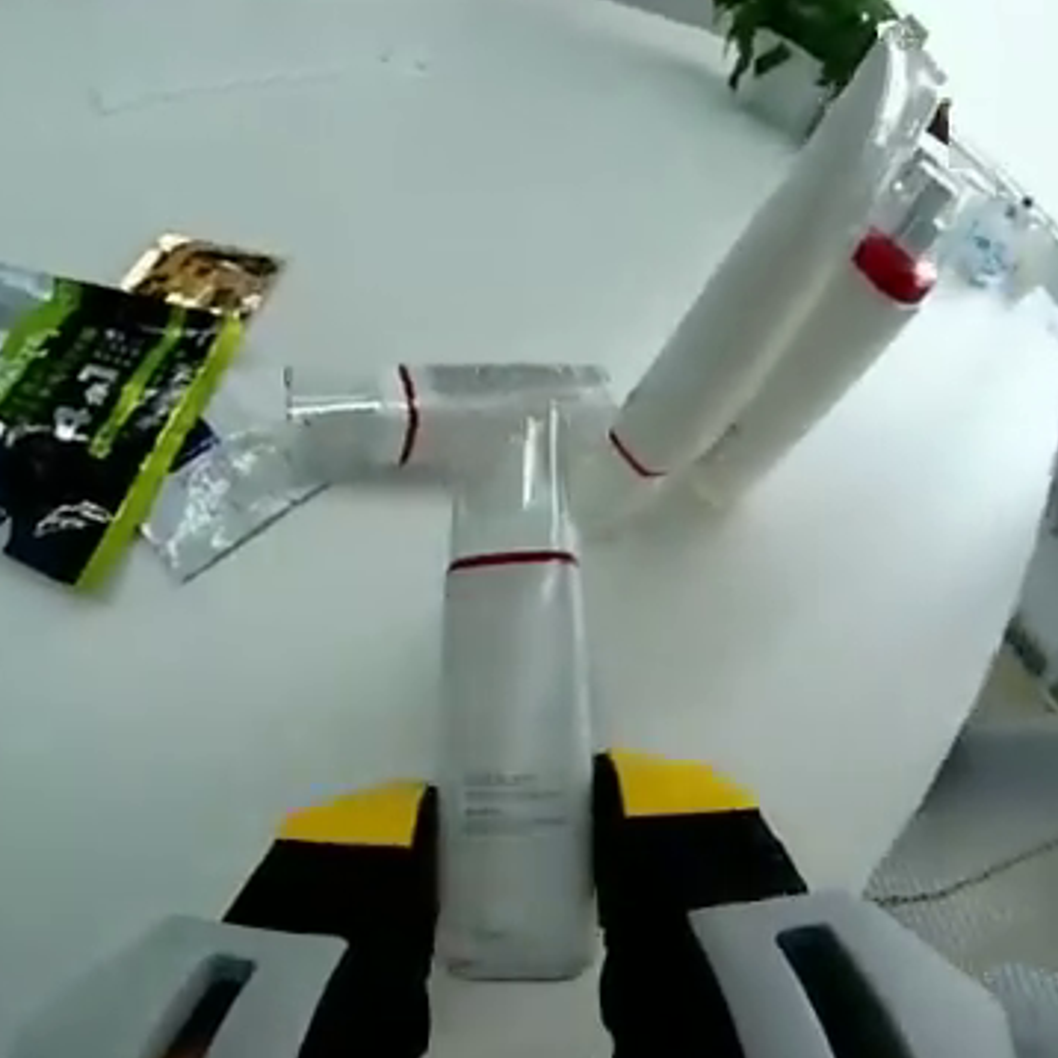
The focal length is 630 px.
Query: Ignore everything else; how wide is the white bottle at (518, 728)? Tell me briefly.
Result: 2.6 cm wide.
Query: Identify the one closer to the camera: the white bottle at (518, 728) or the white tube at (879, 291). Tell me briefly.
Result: That would be the white bottle.
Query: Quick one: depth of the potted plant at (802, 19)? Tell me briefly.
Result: About 59.0 cm from the camera.
